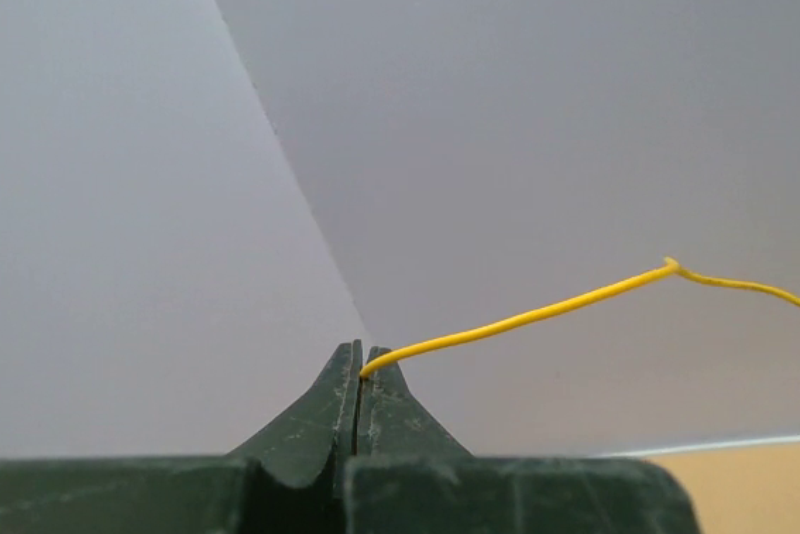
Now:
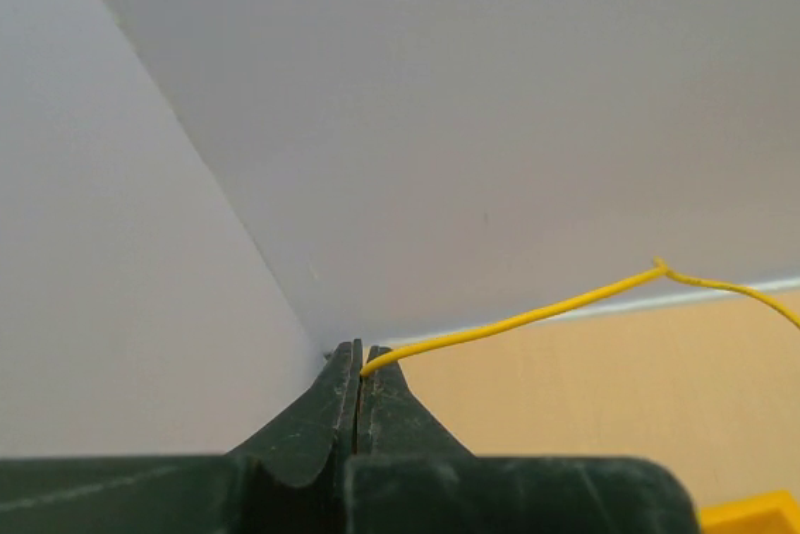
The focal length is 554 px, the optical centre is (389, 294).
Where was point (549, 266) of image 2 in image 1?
[614, 414]
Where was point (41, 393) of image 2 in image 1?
hidden
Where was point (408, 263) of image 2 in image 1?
[506, 407]
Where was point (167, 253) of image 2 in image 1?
hidden
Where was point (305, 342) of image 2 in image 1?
hidden
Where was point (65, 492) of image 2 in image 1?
on the gripper
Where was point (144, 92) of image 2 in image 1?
[345, 289]
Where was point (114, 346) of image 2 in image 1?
hidden
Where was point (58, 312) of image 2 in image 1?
hidden
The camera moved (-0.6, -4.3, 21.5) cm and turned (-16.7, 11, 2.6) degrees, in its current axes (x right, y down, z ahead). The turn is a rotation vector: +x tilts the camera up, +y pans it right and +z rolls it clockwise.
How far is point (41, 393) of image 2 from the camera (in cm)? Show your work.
Same point in image 1: hidden, so can't triangulate
Depth ≈ 27.3 cm
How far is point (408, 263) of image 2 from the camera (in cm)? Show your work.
Same point in image 1: (506, 407)
Lens distortion: small
Without the rotation = (506, 407) rotated by (16.7, -11, -2.6) degrees = (398, 240)
Parallax in y = 240 − 263 = -23 px
Pixels from centre = 240 − 294 = -54 px
Depth = (focal length × move down − pixels from centre × move ahead) ÷ parallax = (554 × (-4.3) − (-54) × 21.5) ÷ (-23) = (-2382.2 − (-1161)) ÷ (-23) = -1221.2 ÷ (-23) = 53.1 cm
